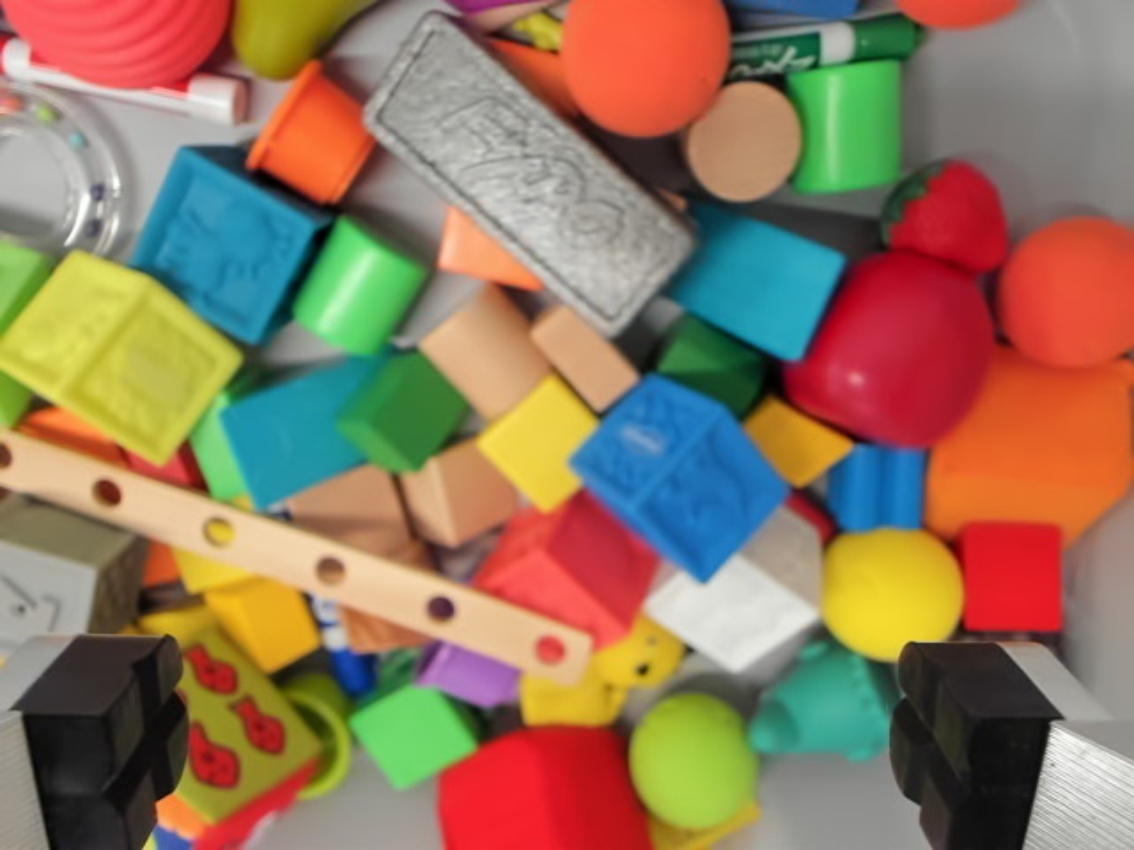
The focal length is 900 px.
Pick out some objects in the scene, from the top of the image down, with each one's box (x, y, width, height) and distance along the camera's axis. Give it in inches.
orange ball: [562, 0, 168, 136]; 12.0 in
green marker: [728, 14, 197, 67]; 13.9 in
orange plastic cup: [246, 60, 130, 145]; 13.6 in
green cylinder block: [787, 60, 115, 135]; 13.4 in
blue block: [131, 147, 202, 197]; 13.5 in
blue block: [670, 205, 175, 156]; 13.8 in
green cylinder block: [294, 216, 135, 140]; 14.1 in
orange ball: [998, 218, 136, 149]; 13.9 in
red toy apple: [785, 251, 209, 197]; 13.4 in
yellow-green block: [0, 251, 241, 213]; 12.9 in
blue block: [221, 358, 163, 150]; 14.7 in
blue block: [571, 375, 217, 206]; 13.0 in
yellow-green block: [477, 375, 120, 137]; 14.8 in
wooden strip with holes: [0, 429, 592, 255]; 15.1 in
blue block: [827, 444, 100, 87]; 15.3 in
yellow ball: [822, 528, 142, 134]; 15.0 in
green cylinder block: [750, 639, 148, 122]; 16.1 in
lime green ball: [629, 694, 129, 135]; 16.3 in

